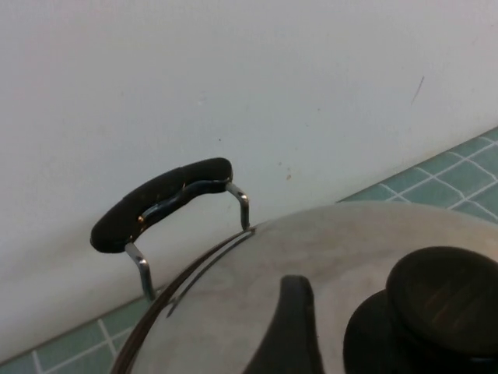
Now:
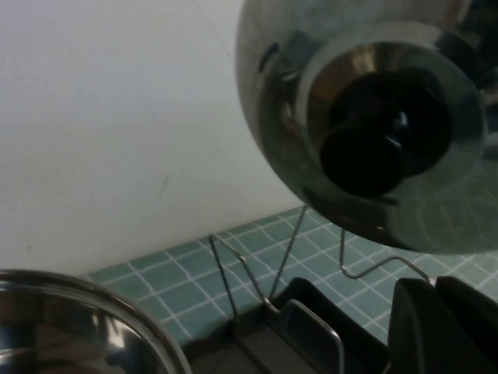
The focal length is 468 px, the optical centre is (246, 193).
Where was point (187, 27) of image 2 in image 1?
out of view
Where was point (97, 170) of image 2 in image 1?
[362, 81]
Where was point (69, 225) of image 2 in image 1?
[331, 151]
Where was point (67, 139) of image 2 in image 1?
[335, 48]
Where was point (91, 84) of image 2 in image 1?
out of view
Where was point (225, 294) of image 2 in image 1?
out of view
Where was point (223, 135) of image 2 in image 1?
out of view
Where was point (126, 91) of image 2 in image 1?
out of view
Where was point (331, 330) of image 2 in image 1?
out of view
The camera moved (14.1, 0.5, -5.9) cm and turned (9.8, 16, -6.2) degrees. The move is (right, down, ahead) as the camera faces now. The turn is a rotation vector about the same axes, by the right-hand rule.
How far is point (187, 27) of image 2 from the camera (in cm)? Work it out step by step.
Match in image 1: out of view, so can't triangulate
Depth ≈ 46.7 cm
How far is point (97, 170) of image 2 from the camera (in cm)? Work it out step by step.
Match in image 1: (362, 81)
Lens distortion: small
Without the rotation = (362, 81) rotated by (-9.8, -16, 6.2) degrees = (234, 171)
Parallax in x = 234 − 97 = 137 px
Pixels from centre = 234 − 246 = -12 px
Depth = (focal length × move right − pixels from centre × move ahead) / parallax = (468 × 14.1 − (-12) × (-5.9)) / 137 = (6598.8 − 70.8) / 137 = 6528 / 137 = 47.6 cm
